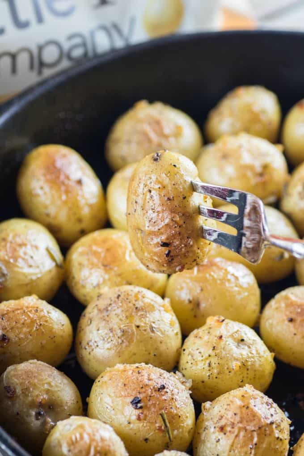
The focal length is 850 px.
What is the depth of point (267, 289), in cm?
37.8
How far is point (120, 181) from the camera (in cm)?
38.1
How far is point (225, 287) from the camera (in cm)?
33.5
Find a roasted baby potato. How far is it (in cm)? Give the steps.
Location: (166, 213)
Endpoints: (159, 152), (172, 272)
Span in the image = sqrt((172 - 159)^2 + (272 - 152)^2) = 121 px
True span ≈ 4.2 cm
Depth = focal length * true span / span in the image = 850 * 4.2 / 121 = 29.5 cm
